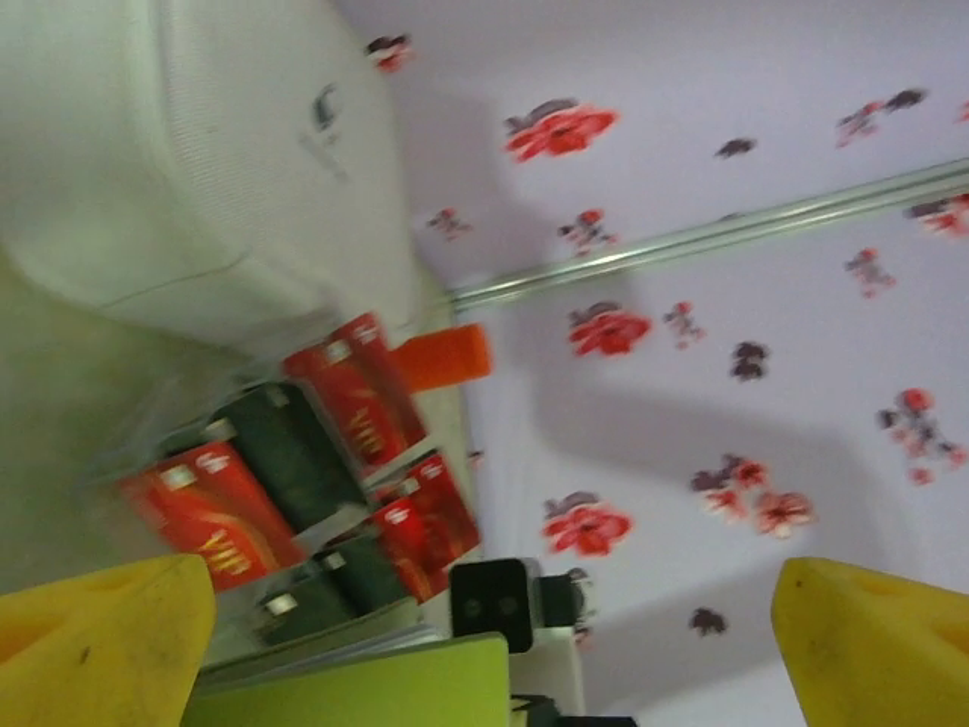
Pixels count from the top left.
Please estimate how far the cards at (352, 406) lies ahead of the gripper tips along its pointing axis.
About 20 centimeters along the axis.
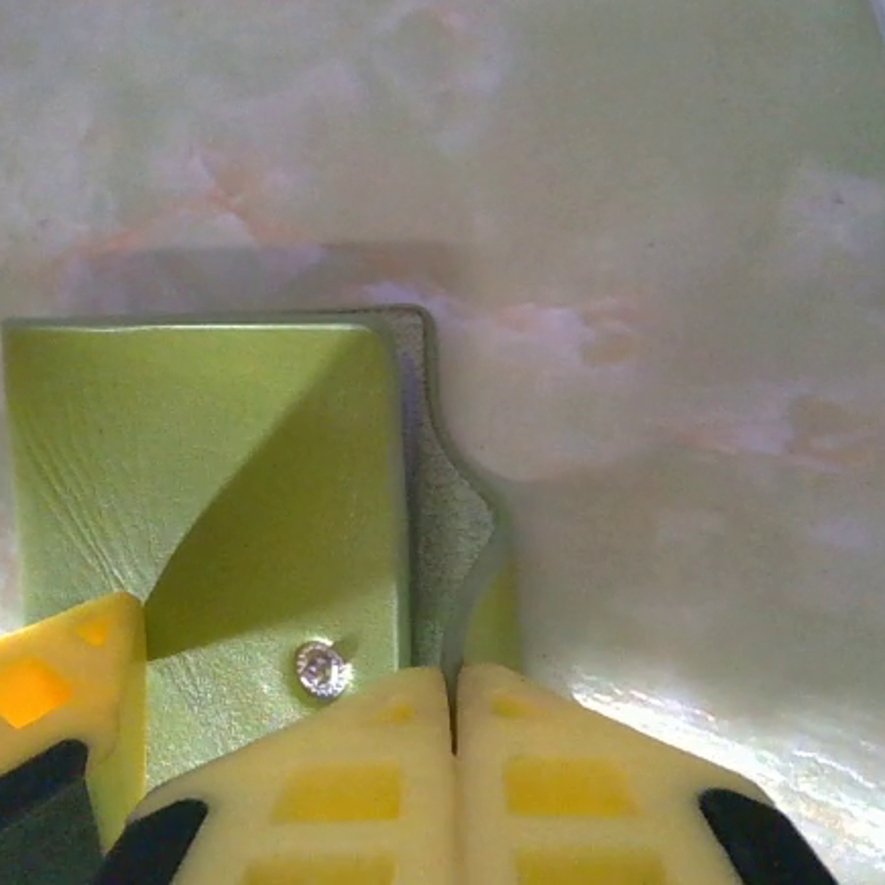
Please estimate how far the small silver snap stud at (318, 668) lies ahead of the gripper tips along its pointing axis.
About 2 centimeters along the axis.
